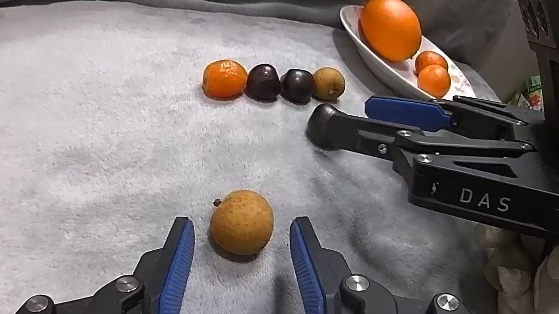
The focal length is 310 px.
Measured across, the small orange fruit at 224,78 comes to 1 inch.
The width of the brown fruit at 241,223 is 1 inch.
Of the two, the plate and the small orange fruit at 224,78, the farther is the plate.
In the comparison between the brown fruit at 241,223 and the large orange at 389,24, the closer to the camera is the brown fruit.
